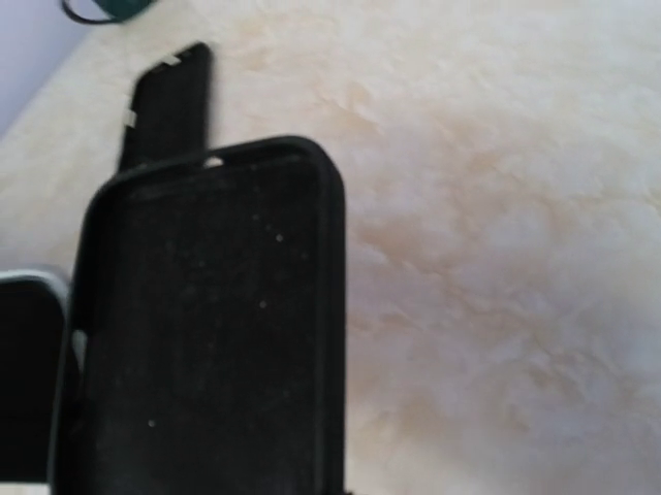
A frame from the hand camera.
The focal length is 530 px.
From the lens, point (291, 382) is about 11 centimeters away.
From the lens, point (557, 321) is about 20 centimeters away.
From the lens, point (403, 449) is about 20 centimeters away.
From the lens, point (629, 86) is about 23 centimeters away.
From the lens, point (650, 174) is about 20 centimeters away.
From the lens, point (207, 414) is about 11 centimeters away.
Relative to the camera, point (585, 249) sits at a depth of 20 centimeters.
